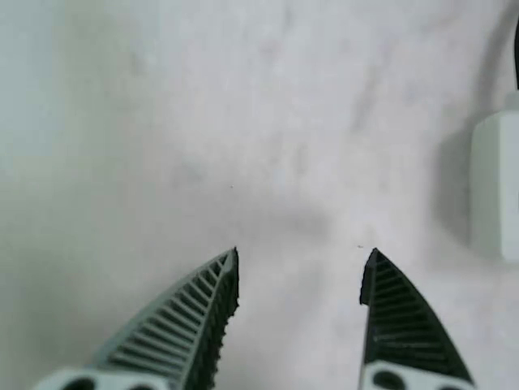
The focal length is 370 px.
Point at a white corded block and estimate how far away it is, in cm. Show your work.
Pixel: (495, 156)
Edges: (494, 114), (494, 257)
Apparent span = 257 − 114 = 143 px
True span ≈ 4.6 cm
Distance from the camera = focal length × true span / apparent span = 370 × 4.6 / 143 = 11.9 cm
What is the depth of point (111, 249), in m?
0.144
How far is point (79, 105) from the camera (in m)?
0.140
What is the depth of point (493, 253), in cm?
12.1
